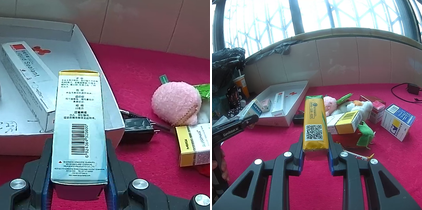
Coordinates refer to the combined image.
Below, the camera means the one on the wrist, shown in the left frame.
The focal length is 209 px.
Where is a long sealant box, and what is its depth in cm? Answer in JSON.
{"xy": [29, 81], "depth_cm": 24.3}
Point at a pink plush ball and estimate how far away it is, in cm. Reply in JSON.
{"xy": [176, 102], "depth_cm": 25.3}
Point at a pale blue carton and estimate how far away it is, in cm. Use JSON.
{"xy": [80, 125], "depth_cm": 10.0}
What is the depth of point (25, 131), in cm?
22.1
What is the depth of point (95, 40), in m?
0.474
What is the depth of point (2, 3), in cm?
38.6
